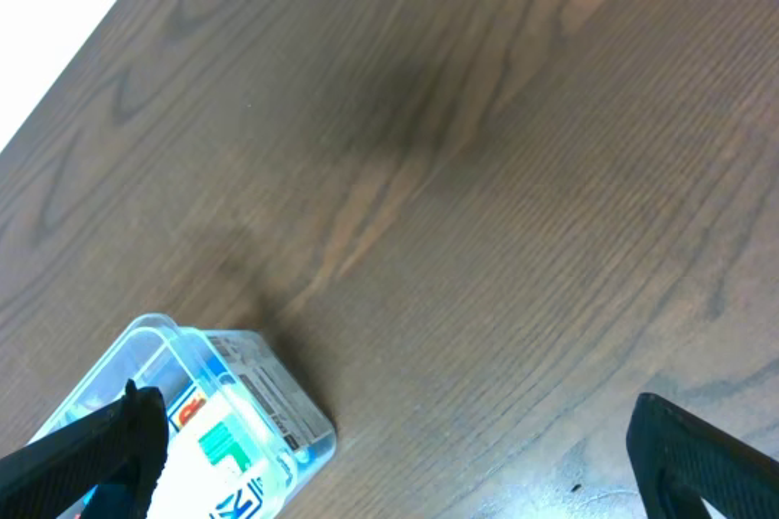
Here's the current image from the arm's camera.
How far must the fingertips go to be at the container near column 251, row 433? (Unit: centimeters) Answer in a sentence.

It measures 21.1 centimeters.

